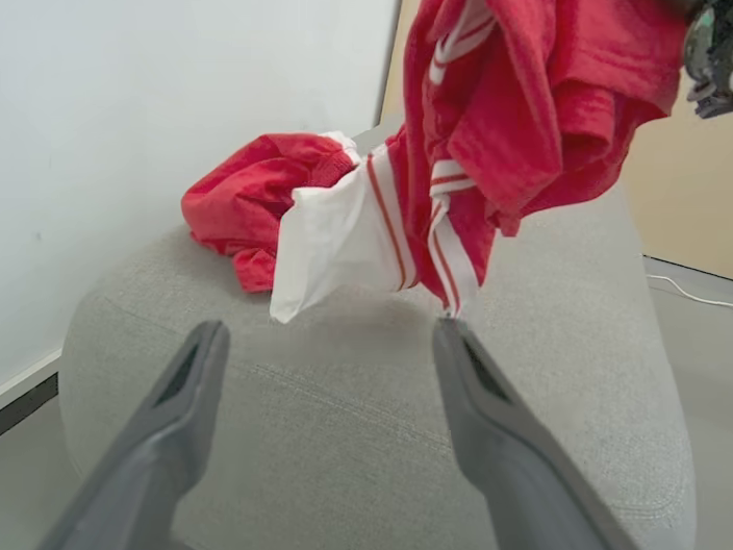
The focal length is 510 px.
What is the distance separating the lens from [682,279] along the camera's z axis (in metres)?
1.462

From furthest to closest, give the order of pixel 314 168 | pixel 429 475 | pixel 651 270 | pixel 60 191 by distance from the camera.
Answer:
pixel 651 270 > pixel 60 191 > pixel 314 168 > pixel 429 475

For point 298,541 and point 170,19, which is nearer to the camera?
point 298,541

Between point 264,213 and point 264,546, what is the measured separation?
0.276m

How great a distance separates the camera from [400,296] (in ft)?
1.447

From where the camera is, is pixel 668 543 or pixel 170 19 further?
pixel 170 19

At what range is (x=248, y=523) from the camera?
1.355ft

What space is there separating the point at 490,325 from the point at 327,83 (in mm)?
939

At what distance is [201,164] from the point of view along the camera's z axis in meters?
0.846

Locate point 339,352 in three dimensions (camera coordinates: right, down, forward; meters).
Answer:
(-0.022, 0.060, 0.394)

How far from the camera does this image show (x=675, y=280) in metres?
1.441

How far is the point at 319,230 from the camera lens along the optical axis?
32.3cm

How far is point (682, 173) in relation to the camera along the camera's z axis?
1.422m

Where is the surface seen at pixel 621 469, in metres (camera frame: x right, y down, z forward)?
(0.171, 0.132, 0.364)

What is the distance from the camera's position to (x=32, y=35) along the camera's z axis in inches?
19.47

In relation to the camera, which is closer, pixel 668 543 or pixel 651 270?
pixel 668 543

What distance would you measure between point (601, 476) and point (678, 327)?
1.020 m

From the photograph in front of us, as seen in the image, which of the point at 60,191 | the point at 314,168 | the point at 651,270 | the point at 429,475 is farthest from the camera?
the point at 651,270

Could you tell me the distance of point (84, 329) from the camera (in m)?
0.428

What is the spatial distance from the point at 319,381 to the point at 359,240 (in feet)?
0.390

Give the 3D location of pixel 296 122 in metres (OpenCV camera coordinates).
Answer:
(-0.161, -0.343, 1.127)

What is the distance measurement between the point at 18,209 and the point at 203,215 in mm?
292

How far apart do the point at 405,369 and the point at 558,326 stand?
0.153 m
